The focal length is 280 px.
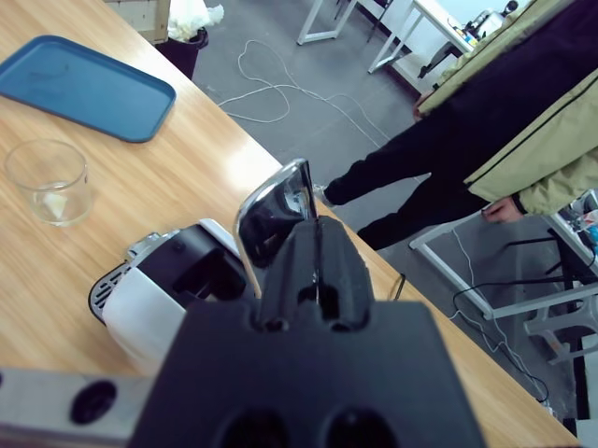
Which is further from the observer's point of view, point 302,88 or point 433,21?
point 433,21

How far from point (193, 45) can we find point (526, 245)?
3.17 m

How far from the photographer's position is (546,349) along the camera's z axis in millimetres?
2056

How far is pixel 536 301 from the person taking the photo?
1.63m

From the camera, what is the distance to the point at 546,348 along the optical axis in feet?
6.77

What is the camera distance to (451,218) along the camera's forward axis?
3.451ft

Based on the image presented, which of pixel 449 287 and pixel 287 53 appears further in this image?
pixel 287 53

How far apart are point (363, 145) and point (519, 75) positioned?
1460 mm

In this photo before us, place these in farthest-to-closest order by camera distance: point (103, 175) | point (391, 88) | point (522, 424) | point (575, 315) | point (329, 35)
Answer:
point (391, 88), point (329, 35), point (575, 315), point (522, 424), point (103, 175)

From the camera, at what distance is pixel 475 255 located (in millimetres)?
2157

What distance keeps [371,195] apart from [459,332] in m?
1.39

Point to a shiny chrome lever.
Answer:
(276, 211)

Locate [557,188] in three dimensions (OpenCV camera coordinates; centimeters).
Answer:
(71.4, -14.2, 77.9)

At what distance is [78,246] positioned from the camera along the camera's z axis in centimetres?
33.5

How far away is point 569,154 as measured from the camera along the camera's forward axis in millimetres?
721

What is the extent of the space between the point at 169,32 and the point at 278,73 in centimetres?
93.3

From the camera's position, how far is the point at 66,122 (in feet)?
1.29

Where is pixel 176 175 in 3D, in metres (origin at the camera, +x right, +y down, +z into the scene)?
(-0.208, -0.098, 0.441)
